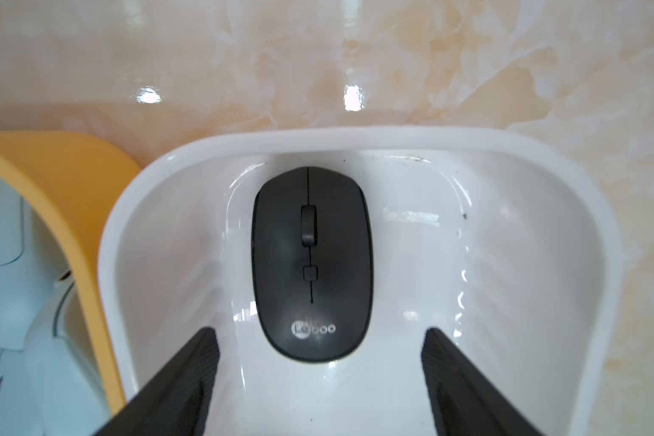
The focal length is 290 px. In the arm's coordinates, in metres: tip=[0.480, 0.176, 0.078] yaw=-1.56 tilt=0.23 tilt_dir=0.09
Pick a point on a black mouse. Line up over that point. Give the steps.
Black mouse: pixel (311, 263)
Spot straight below the gripper: (323, 289)
Gap right in the picture ≈ -0.006 m
Gap up in the picture ≈ 0.011 m
Picture right, in the arm's axes = (cos(yaw), sin(yaw)) = (cos(-1.56), sin(-1.56)) = (0.011, -1.000)
Picture up, in the arm's axes = (-sin(yaw), cos(yaw)) = (1.000, 0.011)
Move = gap right × picture right + gap up × picture up = -0.006 × (0.011, -1.000) + 0.011 × (1.000, 0.011) = (0.011, 0.006) m
New position = tip + move = (0.480, 0.176) + (0.011, 0.006) = (0.491, 0.182) m
Length of the move = √(0.011² + 0.006²) = 0.013 m
Lined up before the move (within 0.02 m)? 0.013 < 0.02, so yes
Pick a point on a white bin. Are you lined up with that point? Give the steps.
White bin: pixel (362, 138)
Spot straight below the gripper: (323, 289)
Gap right in the picture ≈ 0.010 m
Gap up in the picture ≈ 0.066 m
Picture right, in the arm's axes = (cos(yaw), sin(yaw)) = (cos(-1.56), sin(-1.56)) = (0.011, -1.000)
Picture up, in the arm's axes = (-sin(yaw), cos(yaw)) = (1.000, 0.011)
Move = gap right × picture right + gap up × picture up = 0.010 × (0.011, -1.000) + 0.066 × (1.000, 0.011) = (0.066, -0.009) m
New position = tip + move = (0.480, 0.176) + (0.066, -0.009) = (0.546, 0.167) m
Length of the move = √(0.066² + (-0.009)²) = 0.067 m
Lined up (within 0.02 m)? 0.067 ≥ 0.02, so no
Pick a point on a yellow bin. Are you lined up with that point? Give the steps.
Yellow bin: pixel (54, 170)
Spot straight below the gripper: (323, 289)
Gap right in the picture ≈ -0.091 m
Gap up in the picture ≈ 0.053 m
Picture right, in the arm's axes = (cos(yaw), sin(yaw)) = (cos(-1.56), sin(-1.56)) = (0.011, -1.000)
Picture up, in the arm's axes = (-sin(yaw), cos(yaw)) = (1.000, 0.011)
Move = gap right × picture right + gap up × picture up = -0.091 × (0.011, -1.000) + 0.053 × (1.000, 0.011) = (0.052, 0.092) m
New position = tip + move = (0.480, 0.176) + (0.052, 0.092) = (0.532, 0.268) m
Length of the move = √(0.052² + 0.092²) = 0.106 m
Lined up (within 0.02 m)? 0.106 ≥ 0.02, so no
